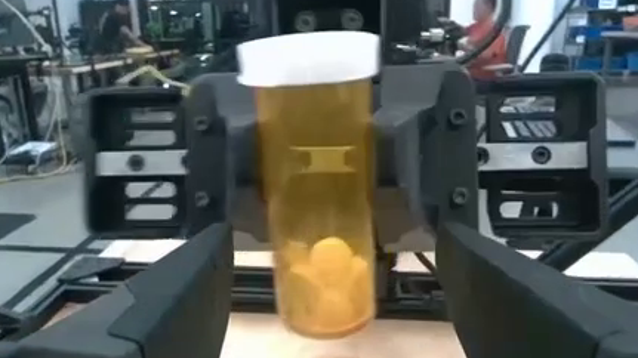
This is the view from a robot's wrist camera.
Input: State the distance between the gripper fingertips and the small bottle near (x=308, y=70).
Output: About 1.8 inches
